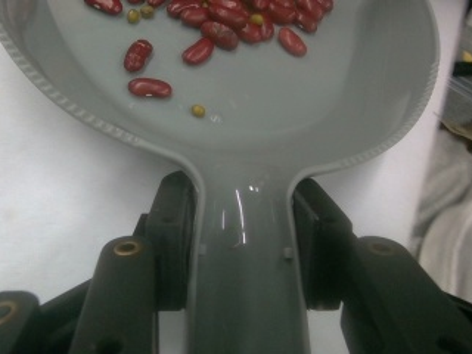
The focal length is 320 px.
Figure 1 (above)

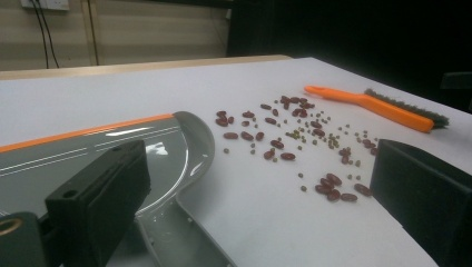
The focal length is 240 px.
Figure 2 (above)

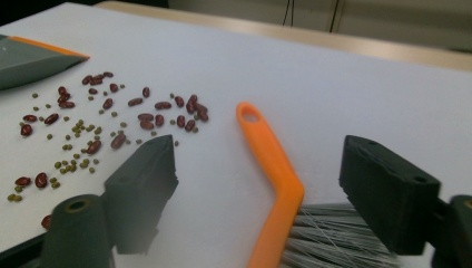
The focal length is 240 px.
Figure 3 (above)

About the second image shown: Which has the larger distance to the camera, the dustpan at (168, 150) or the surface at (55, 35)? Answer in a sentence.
I think the surface at (55, 35).
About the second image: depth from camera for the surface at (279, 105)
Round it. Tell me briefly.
Looks like 15 in.
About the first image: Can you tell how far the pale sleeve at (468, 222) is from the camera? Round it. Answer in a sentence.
The depth is 10 in.
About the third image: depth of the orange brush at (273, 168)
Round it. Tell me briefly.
About 7 in from the camera.
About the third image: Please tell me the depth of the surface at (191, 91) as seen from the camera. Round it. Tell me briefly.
Roughly 11 in.
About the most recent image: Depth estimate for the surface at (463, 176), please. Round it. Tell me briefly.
Somewhere near 7 in.
